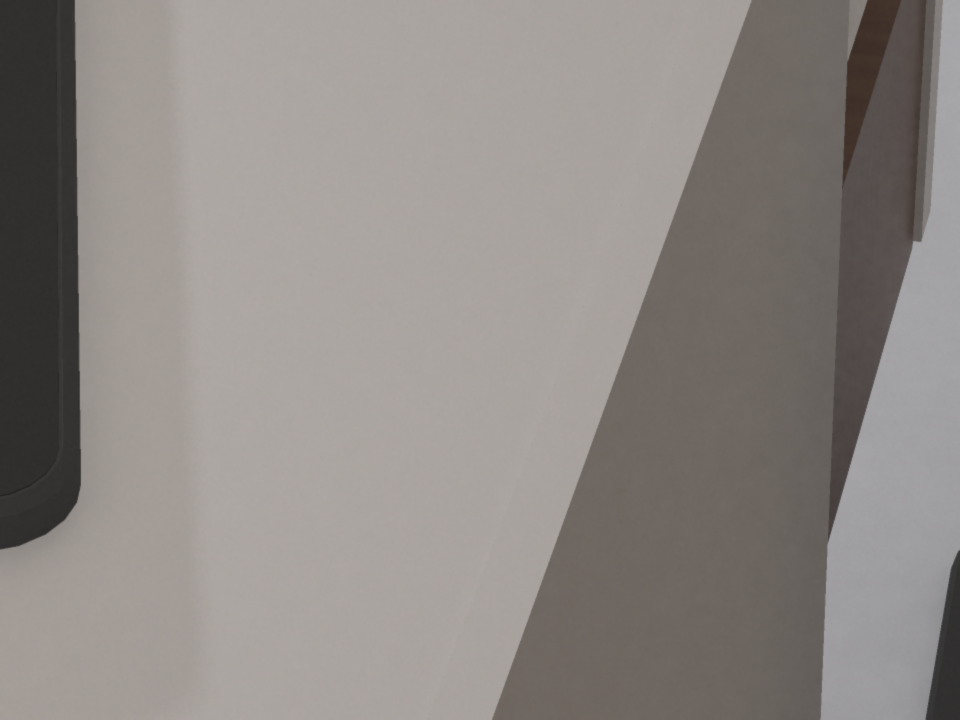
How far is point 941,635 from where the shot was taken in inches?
45.73

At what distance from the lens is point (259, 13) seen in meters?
0.544

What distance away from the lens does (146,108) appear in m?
0.528

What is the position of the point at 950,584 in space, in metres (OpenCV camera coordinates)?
(0.143, 0.068, 1.178)

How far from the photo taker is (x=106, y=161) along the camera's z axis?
1.705ft

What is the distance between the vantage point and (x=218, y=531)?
465 mm

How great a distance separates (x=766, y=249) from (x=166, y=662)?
0.171 m

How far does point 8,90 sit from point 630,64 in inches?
3.34

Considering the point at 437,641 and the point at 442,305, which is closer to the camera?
the point at 437,641

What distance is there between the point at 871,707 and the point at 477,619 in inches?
28.10

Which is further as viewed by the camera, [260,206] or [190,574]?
[260,206]

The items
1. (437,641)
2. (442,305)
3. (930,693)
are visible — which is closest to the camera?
(437,641)

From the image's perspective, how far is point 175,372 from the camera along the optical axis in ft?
1.597

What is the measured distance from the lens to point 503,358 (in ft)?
1.598

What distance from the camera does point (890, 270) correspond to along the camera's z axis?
865mm

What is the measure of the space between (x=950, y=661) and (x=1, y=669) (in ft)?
2.400

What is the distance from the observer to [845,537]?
120.7cm

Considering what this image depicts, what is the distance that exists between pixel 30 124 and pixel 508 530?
95 mm

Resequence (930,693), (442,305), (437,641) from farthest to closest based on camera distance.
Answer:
(930,693) > (442,305) > (437,641)

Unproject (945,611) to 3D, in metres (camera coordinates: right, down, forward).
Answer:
(0.140, 0.076, 1.169)

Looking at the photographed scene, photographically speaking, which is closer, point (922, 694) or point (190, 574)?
point (190, 574)

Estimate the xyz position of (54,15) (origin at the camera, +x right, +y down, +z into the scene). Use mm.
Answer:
(-58, -47, 531)

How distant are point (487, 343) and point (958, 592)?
2.305 feet
